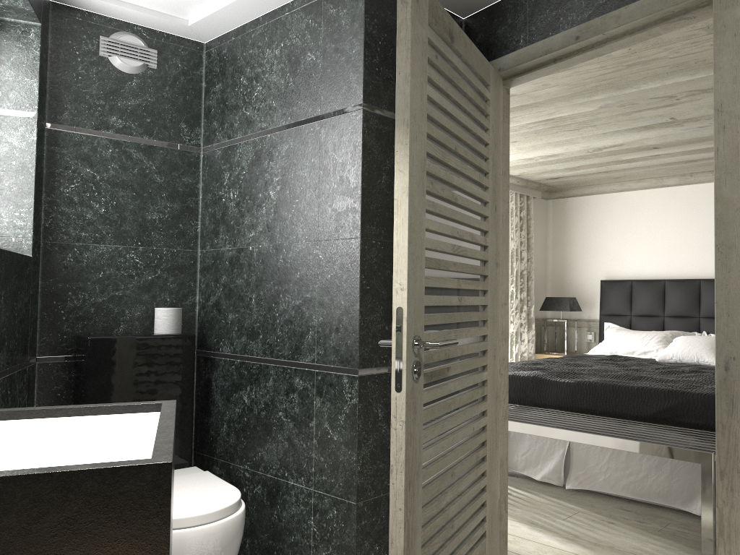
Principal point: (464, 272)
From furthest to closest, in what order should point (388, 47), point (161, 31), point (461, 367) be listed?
point (161, 31)
point (388, 47)
point (461, 367)

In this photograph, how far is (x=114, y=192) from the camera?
3.23m

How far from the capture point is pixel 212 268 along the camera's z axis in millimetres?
3409

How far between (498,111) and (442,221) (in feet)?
2.88

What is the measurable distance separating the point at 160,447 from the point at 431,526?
112 cm

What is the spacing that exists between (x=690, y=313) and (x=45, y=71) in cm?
611

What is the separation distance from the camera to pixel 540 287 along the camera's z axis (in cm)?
814

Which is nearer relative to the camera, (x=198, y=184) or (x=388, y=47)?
(x=388, y=47)

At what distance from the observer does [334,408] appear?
8.91 feet

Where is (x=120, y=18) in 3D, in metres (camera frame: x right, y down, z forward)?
(-1.77, -1.31, 3.25)

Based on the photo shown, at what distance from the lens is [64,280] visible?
3076mm

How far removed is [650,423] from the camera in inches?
167

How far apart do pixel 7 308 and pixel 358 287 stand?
1.36m

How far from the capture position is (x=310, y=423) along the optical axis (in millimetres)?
2819

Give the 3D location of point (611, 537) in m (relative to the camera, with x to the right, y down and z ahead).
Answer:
(0.85, 1.54, 3.67)

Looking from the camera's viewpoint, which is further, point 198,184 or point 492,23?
point 198,184

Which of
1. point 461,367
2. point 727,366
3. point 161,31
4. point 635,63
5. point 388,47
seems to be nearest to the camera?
point 727,366

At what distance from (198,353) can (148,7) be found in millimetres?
1811

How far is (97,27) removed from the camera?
126 inches

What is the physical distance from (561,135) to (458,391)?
3.47 m

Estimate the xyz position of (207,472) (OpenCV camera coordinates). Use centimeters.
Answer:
(-122, 95, 299)

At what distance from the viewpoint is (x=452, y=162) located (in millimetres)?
2388

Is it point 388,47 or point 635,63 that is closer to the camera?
point 388,47
